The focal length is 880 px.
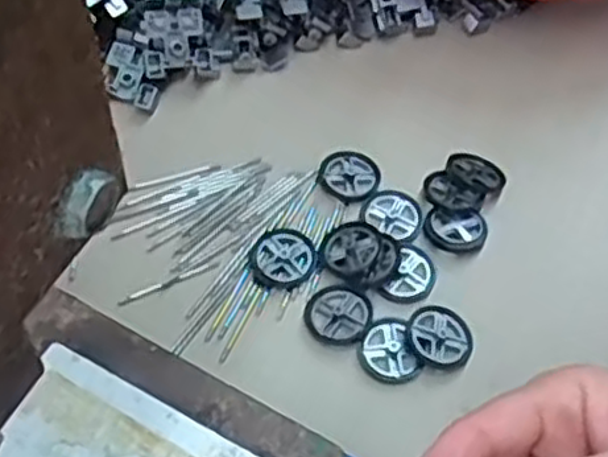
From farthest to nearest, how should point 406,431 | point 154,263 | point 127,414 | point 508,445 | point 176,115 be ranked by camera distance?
1. point 176,115
2. point 154,263
3. point 406,431
4. point 127,414
5. point 508,445

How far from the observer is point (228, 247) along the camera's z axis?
14.92 inches

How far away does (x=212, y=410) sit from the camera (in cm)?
29.8

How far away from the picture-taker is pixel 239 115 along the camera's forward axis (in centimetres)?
42.8

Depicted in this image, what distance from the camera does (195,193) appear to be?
1.296 feet

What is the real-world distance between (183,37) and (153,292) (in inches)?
5.05

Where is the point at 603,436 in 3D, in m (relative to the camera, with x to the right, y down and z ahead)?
(0.088, 0.061, 0.258)

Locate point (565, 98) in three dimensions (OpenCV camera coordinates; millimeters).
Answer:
(132, -66, 442)

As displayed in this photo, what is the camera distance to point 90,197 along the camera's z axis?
137mm

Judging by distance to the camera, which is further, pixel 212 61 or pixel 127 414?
pixel 212 61

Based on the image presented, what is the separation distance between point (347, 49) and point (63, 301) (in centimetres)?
20.7

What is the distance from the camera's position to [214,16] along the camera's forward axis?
439 mm

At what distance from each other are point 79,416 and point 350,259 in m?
0.135

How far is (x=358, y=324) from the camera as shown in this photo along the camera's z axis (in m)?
0.358

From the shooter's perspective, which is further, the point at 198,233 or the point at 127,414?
the point at 198,233

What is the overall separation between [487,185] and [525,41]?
0.102 m

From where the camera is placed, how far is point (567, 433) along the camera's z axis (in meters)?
0.260

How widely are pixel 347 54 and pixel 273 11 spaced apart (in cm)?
4.4

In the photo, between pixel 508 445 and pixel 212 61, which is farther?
pixel 212 61

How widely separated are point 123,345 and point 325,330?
86 mm

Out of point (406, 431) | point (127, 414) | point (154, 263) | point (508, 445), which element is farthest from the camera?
point (154, 263)

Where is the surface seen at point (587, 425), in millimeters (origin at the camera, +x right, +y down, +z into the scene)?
(84, 59, 260)

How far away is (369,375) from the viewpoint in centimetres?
34.9
